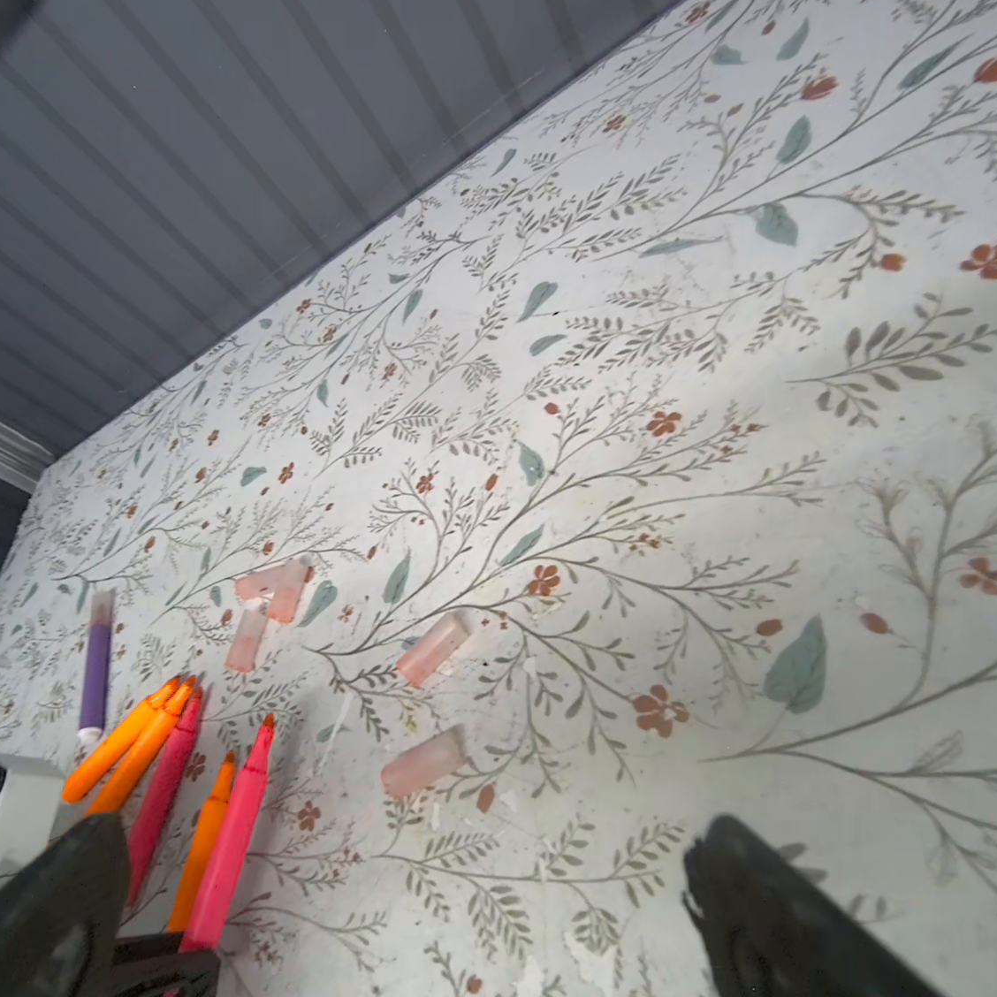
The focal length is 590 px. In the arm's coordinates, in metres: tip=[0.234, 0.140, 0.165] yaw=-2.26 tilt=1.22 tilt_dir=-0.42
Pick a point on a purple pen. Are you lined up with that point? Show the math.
Purple pen: pixel (91, 727)
Spot straight below the gripper: (680, 924)
Gap right in the picture ≈ -0.386 m
Gap up in the picture ≈ 0.135 m
Picture right, in the arm's axes = (cos(yaw), sin(yaw)) = (cos(-2.26), sin(-2.26)) = (-0.636, -0.772)
Picture up, in the arm's axes = (-sin(yaw), cos(yaw)) = (0.772, -0.636)
Move = gap right · picture right + gap up · picture up = -0.386 · (-0.636, -0.772) + 0.135 · (0.772, -0.636) = (0.350, 0.212) m
New position = tip + move = (0.234, 0.140) + (0.350, 0.212) = (0.584, 0.352) m
Length of the move = √(0.350² + 0.212²) = 0.409 m
Lined up (within 0.02 m)? 0.409 ≥ 0.02, so no
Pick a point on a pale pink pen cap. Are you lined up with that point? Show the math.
Pale pink pen cap: pixel (451, 631)
Spot straight below the gripper: (680, 924)
Gap right in the picture ≈ -0.075 m
Gap up in the picture ≈ 0.117 m
Picture right, in the arm's axes = (cos(yaw), sin(yaw)) = (cos(-2.26), sin(-2.26)) = (-0.636, -0.772)
Picture up, in the arm's axes = (-sin(yaw), cos(yaw)) = (0.772, -0.636)
Move = gap right · picture right + gap up · picture up = -0.075 · (-0.636, -0.772) + 0.117 · (0.772, -0.636) = (0.138, -0.017) m
New position = tip + move = (0.234, 0.140) + (0.138, -0.017) = (0.372, 0.123) m
Length of the move = √(0.138² + (-0.017)²) = 0.139 m
Lined up (within 0.02 m)? 0.139 ≥ 0.02, so no
